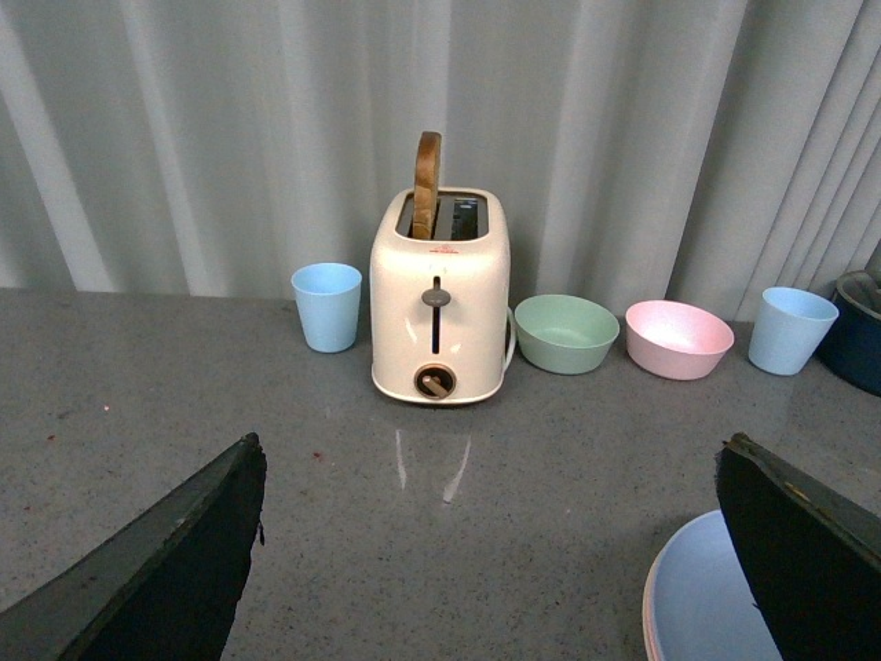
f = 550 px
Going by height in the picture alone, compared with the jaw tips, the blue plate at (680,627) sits lower.
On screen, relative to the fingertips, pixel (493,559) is lower.
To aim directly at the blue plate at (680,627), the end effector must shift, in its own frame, down.
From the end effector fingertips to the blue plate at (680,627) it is 33.2 cm.
